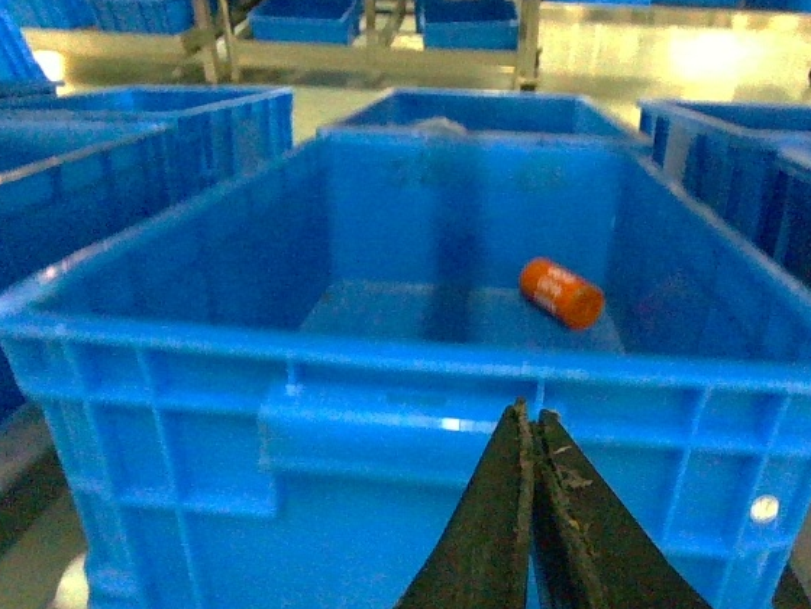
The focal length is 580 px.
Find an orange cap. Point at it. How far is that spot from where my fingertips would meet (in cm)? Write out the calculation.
Where the fingertips would meet: pixel (505, 418), depth ≈ 10.1 cm
Orange cap: pixel (561, 293), depth ≈ 54.5 cm
Forward = object depth - fingertip depth = 54.5 - 10.1 = 44.4 cm
Right of the fingertips ≈ 9.1 cm
Down from the fingertips ≈ -1.7 cm
Distance = sqrt(forward^2 + right^2 + down^2) = sqrt(44.4^2 + 9.1^2 + (-1.7)^2) = 45.4 cm
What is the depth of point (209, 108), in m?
0.730
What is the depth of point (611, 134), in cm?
72.4
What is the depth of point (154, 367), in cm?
20.1
